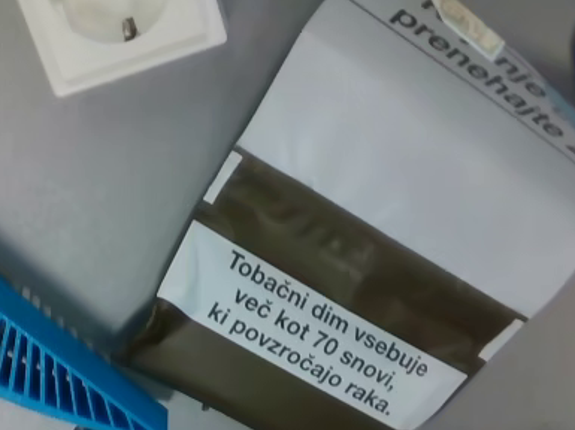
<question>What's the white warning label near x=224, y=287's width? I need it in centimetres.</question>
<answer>3.5 cm</answer>
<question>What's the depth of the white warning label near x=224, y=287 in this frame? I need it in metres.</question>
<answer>0.377 m</answer>
